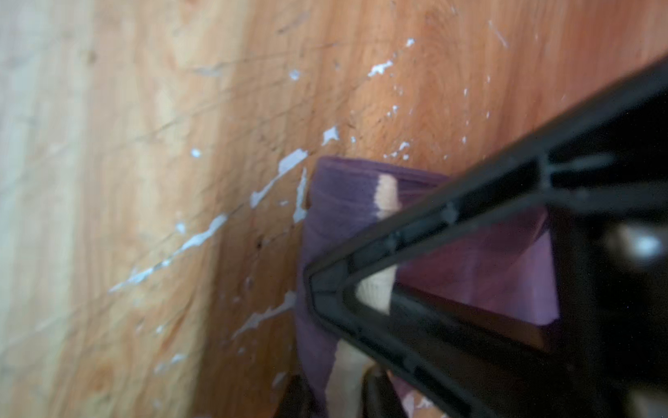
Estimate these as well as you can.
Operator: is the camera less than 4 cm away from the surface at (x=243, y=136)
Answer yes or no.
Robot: no
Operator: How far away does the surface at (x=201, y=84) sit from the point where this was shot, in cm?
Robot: The surface at (x=201, y=84) sits about 7.0 cm away.
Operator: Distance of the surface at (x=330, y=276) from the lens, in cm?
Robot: Roughly 7.7 cm.
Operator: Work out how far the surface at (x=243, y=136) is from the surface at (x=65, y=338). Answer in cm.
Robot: It's about 5.9 cm.
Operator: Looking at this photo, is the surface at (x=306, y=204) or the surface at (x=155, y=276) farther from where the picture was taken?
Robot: The more distant is the surface at (x=306, y=204).
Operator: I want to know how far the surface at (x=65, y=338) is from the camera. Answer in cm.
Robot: That's 6.2 cm.
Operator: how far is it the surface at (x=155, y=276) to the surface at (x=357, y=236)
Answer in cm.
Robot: About 5.1 cm, straight-line.
